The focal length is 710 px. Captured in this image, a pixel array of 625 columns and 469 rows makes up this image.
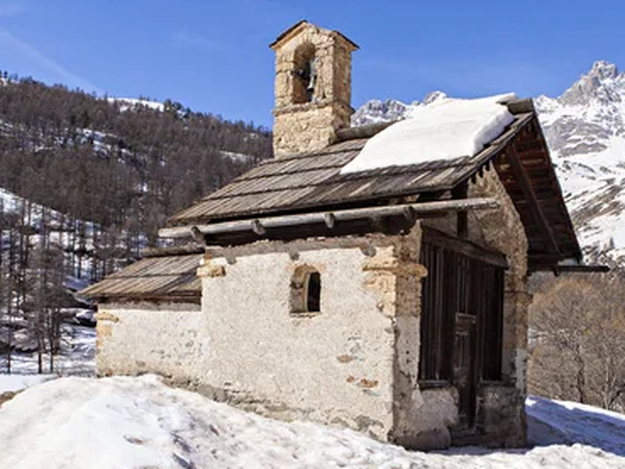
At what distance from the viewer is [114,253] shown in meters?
70.6

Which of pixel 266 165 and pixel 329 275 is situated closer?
pixel 329 275

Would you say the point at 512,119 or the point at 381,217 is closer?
the point at 381,217

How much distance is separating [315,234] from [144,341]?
3.94 metres

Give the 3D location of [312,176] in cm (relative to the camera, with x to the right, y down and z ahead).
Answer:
(1, -86, 1071)

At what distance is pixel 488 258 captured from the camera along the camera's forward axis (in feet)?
36.9

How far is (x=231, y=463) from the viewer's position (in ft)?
21.8

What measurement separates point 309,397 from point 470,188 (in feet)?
12.2

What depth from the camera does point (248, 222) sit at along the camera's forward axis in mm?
9939

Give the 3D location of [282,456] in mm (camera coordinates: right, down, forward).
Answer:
(-298, 2203, 7117)

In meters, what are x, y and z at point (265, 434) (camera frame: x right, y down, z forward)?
(-0.52, 2.23, 8.02)

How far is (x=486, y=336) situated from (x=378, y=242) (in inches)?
154

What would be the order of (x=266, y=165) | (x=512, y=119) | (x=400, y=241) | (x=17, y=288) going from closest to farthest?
(x=400, y=241), (x=512, y=119), (x=266, y=165), (x=17, y=288)

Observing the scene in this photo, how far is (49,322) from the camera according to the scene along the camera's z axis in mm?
48361

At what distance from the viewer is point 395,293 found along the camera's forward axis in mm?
8634

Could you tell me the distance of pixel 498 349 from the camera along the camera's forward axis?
12.0 m

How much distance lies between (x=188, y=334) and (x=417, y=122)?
15.6 ft

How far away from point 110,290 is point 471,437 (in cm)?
655

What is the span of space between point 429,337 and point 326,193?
2401 millimetres

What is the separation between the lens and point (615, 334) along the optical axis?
25.5 m

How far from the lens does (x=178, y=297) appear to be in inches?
448

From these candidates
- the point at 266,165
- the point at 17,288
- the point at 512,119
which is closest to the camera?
the point at 512,119

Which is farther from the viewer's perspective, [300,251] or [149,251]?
[149,251]
